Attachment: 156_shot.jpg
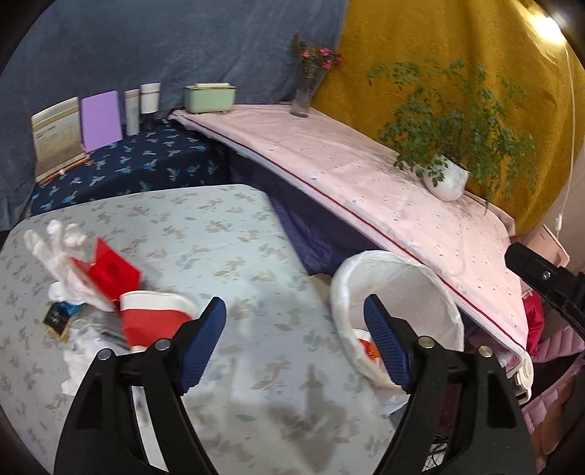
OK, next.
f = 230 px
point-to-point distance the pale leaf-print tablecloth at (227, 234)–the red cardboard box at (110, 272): 8 inches
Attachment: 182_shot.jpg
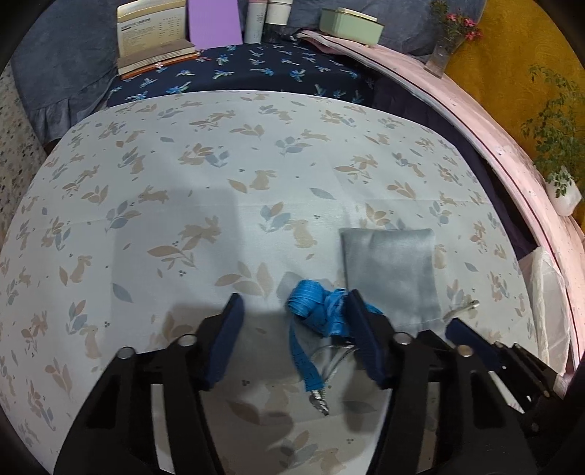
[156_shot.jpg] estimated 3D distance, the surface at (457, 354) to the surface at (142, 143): 36 inches
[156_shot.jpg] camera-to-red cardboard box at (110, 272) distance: 8 inches
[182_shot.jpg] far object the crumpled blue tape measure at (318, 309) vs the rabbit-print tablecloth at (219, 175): the rabbit-print tablecloth
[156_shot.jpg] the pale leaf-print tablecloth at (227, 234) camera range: 14 inches
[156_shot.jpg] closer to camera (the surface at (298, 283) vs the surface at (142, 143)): the surface at (298, 283)
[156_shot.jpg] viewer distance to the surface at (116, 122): 22 inches
